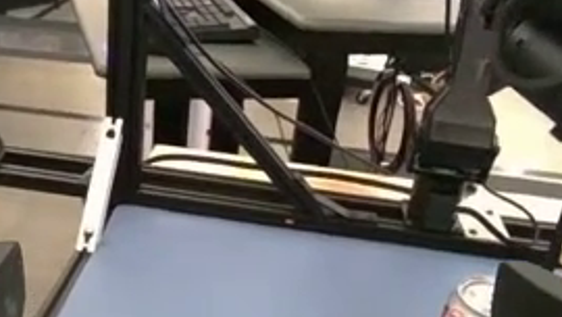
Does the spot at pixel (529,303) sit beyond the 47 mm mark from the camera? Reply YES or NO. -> YES
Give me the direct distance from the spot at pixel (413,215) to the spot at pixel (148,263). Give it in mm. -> 314 mm
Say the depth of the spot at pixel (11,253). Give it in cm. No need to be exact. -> 10 cm
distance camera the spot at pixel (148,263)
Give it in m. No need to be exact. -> 0.68 m
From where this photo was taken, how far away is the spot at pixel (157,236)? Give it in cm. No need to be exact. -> 73 cm
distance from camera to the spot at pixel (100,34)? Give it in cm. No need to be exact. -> 119 cm
